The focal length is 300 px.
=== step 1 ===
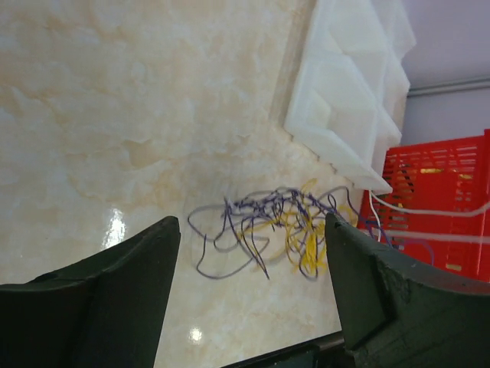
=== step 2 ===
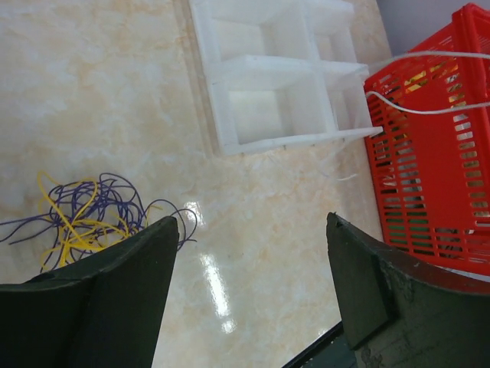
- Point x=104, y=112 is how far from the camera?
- 37.8 cm.
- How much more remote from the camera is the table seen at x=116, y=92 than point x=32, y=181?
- 6.1 cm.
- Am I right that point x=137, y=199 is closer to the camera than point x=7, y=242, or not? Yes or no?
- No.
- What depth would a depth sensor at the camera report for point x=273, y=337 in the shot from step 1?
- 48.0 cm.
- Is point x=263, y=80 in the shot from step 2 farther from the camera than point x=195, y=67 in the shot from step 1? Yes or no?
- Yes.
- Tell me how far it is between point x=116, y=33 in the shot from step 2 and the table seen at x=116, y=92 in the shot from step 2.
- 8.4 cm.
